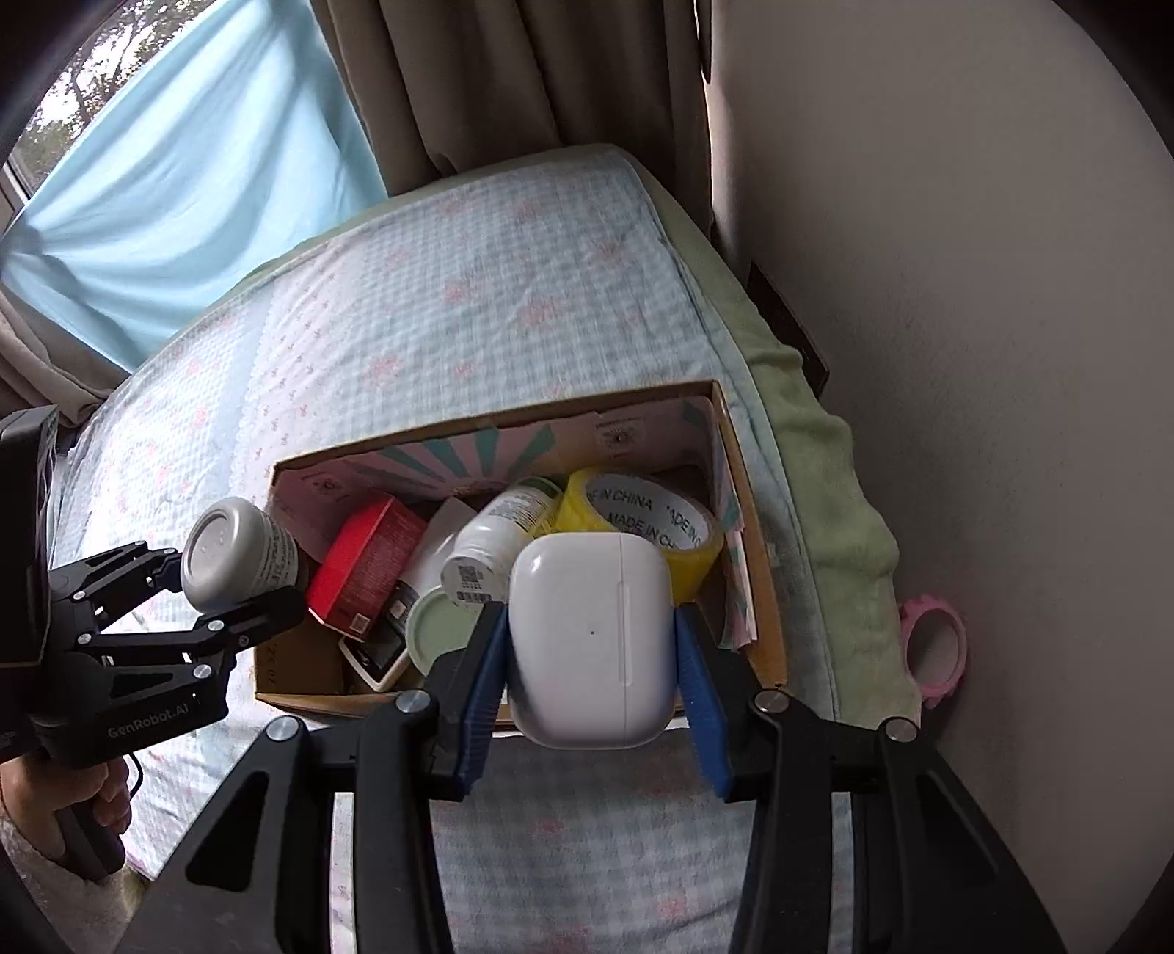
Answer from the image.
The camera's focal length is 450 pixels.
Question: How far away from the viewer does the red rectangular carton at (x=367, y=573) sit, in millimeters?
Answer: 275

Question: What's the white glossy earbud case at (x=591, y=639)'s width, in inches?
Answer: 1.6

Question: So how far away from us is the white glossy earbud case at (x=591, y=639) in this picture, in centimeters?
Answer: 10.4

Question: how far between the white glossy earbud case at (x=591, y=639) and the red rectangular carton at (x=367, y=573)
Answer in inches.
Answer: 8.9

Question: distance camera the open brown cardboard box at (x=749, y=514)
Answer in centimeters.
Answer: 20.5

